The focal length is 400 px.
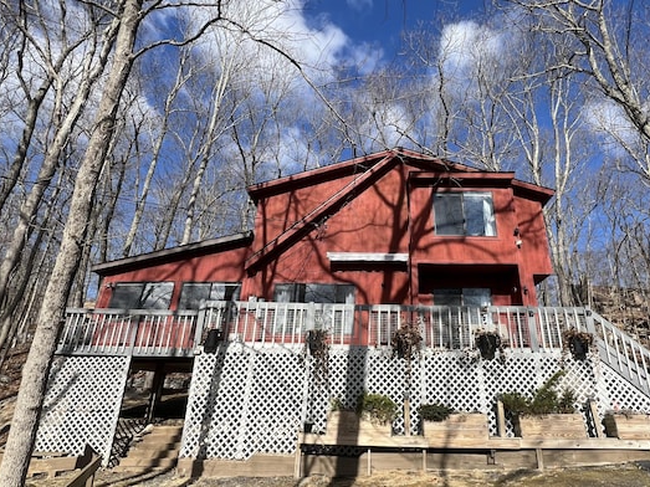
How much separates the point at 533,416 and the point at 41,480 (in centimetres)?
965

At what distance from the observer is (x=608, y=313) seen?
27205 millimetres

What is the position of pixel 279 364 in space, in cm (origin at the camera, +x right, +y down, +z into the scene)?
(-101, 270, 891)

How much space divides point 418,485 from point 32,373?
5.88 m

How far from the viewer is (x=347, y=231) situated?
540 inches

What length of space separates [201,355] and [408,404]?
4649mm

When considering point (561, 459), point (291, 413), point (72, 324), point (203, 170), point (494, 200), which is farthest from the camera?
point (203, 170)

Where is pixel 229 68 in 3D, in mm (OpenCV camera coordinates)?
(-5040, -9257, 21373)

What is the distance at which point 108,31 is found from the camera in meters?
9.59

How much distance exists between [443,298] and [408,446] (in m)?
6.45

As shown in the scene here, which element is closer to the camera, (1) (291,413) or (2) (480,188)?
(1) (291,413)

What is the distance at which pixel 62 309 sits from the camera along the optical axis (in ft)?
16.2

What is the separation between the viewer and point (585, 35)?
386 inches

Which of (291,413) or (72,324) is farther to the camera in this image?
(72,324)

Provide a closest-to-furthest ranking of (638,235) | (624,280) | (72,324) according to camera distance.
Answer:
(72,324)
(638,235)
(624,280)

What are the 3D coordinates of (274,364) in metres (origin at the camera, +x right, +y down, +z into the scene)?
(-1.12, 2.70, 8.93)

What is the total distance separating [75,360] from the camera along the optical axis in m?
10.2

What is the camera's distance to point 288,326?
9.98 m

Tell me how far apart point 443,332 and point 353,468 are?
3463mm

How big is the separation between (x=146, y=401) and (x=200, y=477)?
8.86 meters

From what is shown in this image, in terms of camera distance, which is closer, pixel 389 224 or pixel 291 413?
pixel 291 413

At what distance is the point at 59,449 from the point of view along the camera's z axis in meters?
9.23

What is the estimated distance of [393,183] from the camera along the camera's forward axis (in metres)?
14.6
